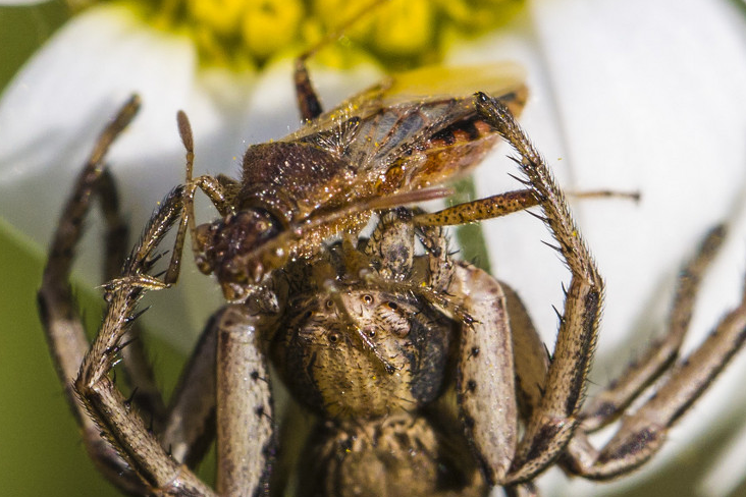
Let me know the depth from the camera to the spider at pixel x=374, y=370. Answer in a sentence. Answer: The camera sees the spider at pixel x=374, y=370 at a depth of 0.046 meters.
